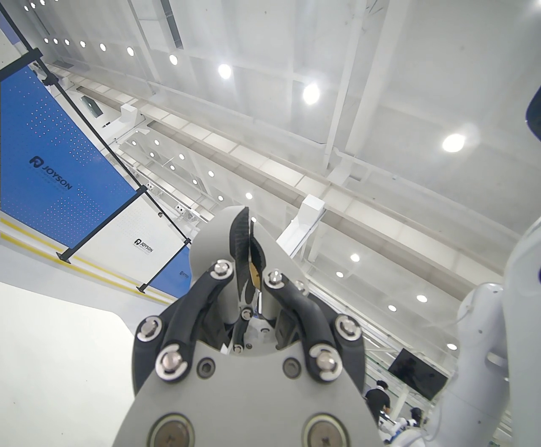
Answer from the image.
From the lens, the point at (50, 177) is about 5.4 feet away.
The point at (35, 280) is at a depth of 4.6 feet.
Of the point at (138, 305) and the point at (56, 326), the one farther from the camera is the point at (138, 305).
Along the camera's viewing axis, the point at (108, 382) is 1.2 feet out.
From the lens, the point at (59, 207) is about 5.9 feet away.
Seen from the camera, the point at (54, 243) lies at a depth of 6.3 feet.
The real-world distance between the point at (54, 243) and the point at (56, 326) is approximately 7.3 feet.
